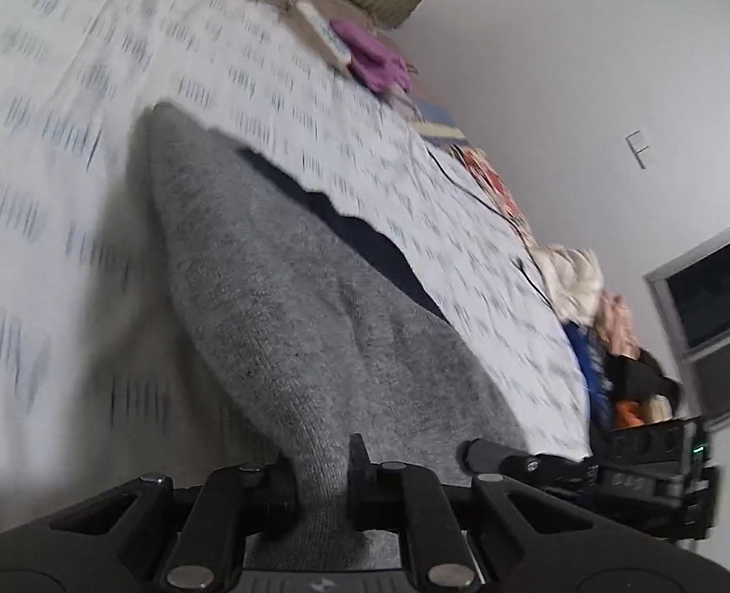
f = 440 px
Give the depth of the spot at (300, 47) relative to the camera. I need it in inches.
20.9 inches.

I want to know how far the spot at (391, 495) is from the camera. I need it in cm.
9.7 centimeters.

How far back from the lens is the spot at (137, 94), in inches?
9.7 inches.

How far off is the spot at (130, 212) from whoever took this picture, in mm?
204 millimeters.

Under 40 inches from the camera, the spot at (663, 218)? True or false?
False.

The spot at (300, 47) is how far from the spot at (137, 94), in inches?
13.9 inches.

